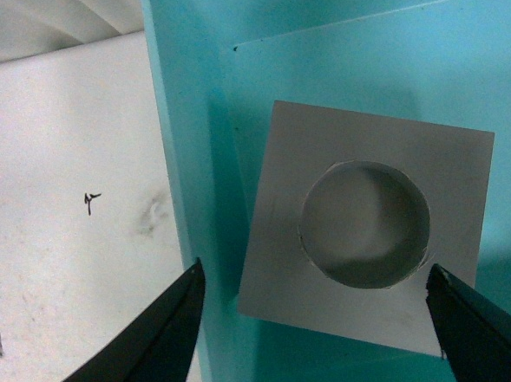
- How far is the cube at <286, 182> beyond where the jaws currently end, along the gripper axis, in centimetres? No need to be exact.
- Around 4 centimetres.
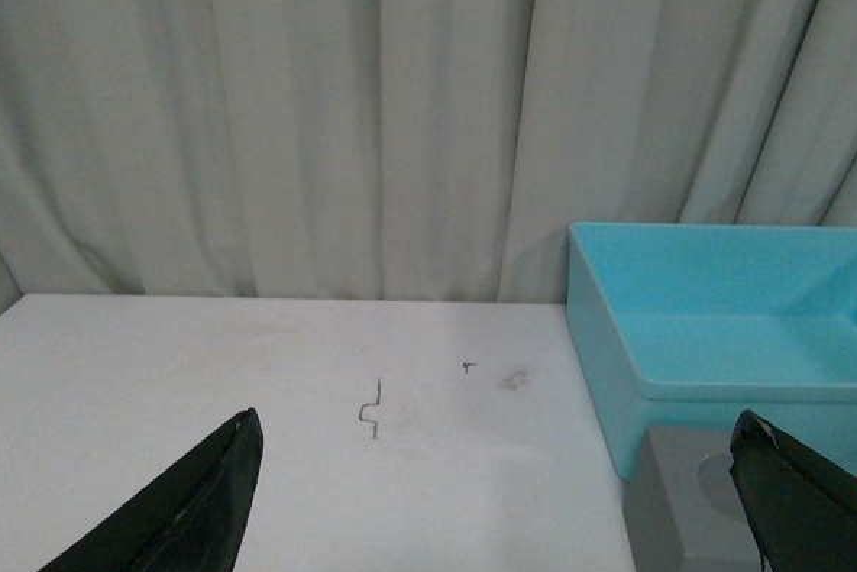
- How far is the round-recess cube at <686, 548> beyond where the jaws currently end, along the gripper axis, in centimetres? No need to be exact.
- Around 10 centimetres.
